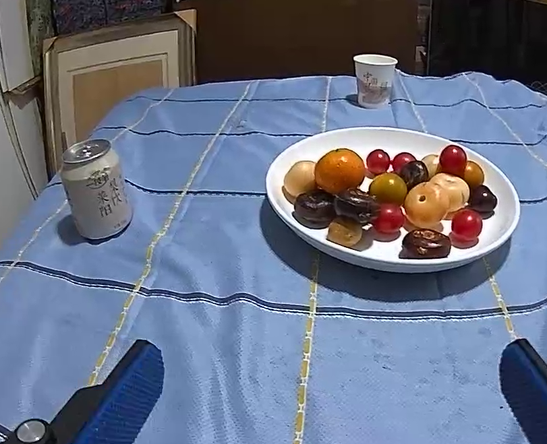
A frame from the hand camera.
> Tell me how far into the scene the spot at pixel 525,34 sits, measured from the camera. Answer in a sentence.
The picture puts the spot at pixel 525,34 at a depth of 122.7 cm.
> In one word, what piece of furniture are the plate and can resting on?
Table
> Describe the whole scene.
A white plate piled with small fruits, including an orange citrus fruit, red cherry tomatoes and dark dates, sits on a blue cloth. A drink can stands to the left and a small paper cup is near the back, with a framed panel behind the table. Two dark gripper fingers with blue surfaces show at the bottom corners.
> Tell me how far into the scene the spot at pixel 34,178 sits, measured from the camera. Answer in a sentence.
The estimated depth of the spot at pixel 34,178 from the camera is 152.6 cm.
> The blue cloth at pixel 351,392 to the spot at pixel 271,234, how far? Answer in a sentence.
The estimated distance from the spot at pixel 271,234 to the blue cloth at pixel 351,392 is 18.4 cm.
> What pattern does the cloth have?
Crossing yellow and dark lines
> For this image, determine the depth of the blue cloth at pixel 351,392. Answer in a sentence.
Along the camera's viewing axis, the blue cloth at pixel 351,392 is 25.0 cm out.
